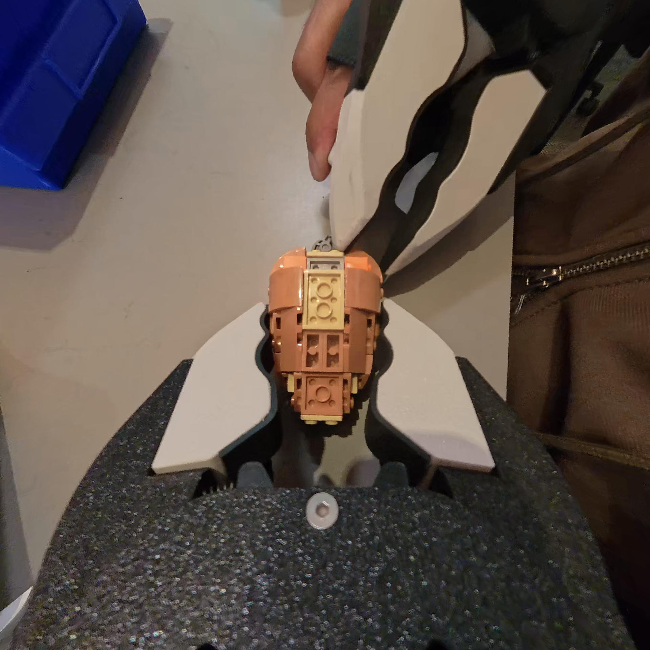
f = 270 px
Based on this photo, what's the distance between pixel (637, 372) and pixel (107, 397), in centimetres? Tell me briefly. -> Measured point to point, pixel (637, 372) and pixel (107, 397) are 24.3 centimetres apart.
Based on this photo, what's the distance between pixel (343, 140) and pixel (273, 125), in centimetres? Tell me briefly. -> Measured point to point, pixel (343, 140) and pixel (273, 125) are 13.0 centimetres apart.
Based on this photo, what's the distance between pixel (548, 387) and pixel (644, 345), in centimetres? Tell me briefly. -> Measured point to point, pixel (548, 387) and pixel (644, 345) are 3.9 centimetres apart.
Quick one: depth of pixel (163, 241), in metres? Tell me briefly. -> In camera coordinates, pixel (163, 241) has a depth of 0.179 metres.
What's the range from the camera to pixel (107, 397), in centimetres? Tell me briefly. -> Looking through the camera, pixel (107, 397) is about 15.3 centimetres away.
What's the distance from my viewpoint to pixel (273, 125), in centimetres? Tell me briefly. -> Relative to the camera, pixel (273, 125) sits at a depth of 19.7 centimetres.
